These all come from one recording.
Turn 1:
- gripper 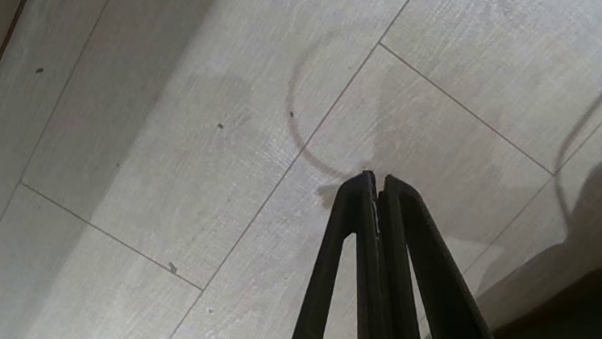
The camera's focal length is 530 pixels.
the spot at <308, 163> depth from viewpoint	454 millimetres
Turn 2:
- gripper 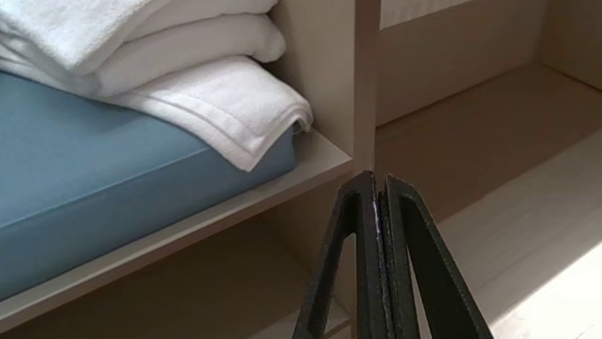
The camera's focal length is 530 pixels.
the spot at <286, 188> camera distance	656 millimetres
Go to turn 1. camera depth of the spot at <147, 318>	514 millimetres
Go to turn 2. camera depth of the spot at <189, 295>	959 millimetres
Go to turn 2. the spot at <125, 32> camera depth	579 millimetres
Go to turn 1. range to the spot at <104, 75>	442 millimetres
